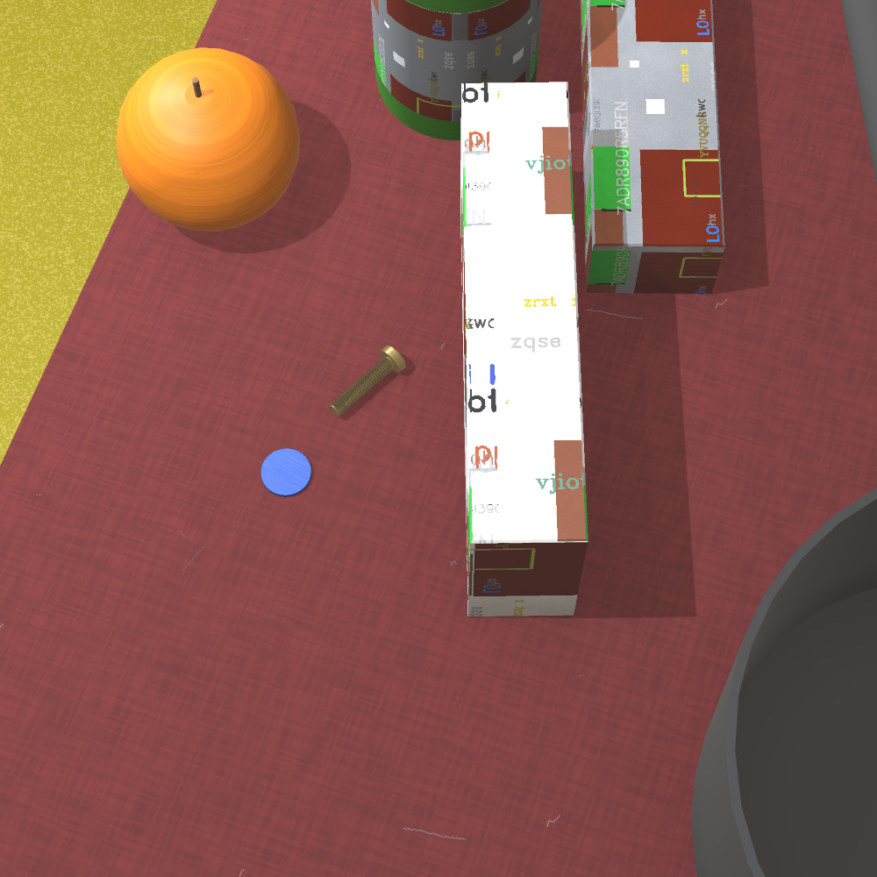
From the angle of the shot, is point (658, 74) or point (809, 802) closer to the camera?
point (809, 802)

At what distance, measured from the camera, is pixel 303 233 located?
78.4cm

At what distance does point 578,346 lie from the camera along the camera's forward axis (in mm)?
671

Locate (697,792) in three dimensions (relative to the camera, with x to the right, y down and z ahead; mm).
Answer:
(91, 124, 677)

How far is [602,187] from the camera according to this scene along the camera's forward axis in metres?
0.74

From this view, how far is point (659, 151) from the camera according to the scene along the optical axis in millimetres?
750

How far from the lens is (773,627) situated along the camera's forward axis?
67.8 centimetres

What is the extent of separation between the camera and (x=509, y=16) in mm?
729

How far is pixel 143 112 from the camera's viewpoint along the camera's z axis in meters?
0.73

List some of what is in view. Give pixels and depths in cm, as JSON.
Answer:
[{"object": "bolt", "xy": [369, 379], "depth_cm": 75.0}]

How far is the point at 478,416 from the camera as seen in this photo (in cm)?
66.1

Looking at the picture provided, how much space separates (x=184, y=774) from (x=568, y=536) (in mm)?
172

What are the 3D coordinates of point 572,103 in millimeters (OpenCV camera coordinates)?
(56, -140, 807)

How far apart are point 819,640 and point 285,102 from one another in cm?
29.0

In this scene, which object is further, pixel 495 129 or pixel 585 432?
pixel 585 432

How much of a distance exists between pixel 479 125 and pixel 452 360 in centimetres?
10.2

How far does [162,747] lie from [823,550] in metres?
0.25

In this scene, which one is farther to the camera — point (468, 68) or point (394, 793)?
point (468, 68)
